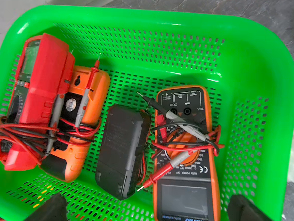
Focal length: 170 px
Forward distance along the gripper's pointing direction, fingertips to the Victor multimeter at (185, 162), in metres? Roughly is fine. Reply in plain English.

Along the tool axis, the Victor multimeter at (185, 162) sits beyond the tool tip by 0.10 metres.

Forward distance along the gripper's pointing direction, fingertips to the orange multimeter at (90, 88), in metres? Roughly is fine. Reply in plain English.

Along the tool axis, the orange multimeter at (90, 88) sits beyond the tool tip by 0.18 metres.

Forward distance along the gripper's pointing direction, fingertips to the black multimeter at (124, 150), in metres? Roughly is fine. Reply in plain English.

Along the tool axis, the black multimeter at (124, 150) sits beyond the tool tip by 0.12 metres.

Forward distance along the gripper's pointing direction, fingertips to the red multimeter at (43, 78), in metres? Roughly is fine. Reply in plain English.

Along the tool axis, the red multimeter at (43, 78) sits beyond the tool tip by 0.15 metres.

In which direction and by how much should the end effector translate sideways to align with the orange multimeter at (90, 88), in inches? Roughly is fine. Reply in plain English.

The off-center distance of the orange multimeter at (90, 88) from the gripper centerline is 4 inches to the left.

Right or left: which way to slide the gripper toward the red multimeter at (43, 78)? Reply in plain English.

To line up with the red multimeter at (43, 78), the gripper must shift left.

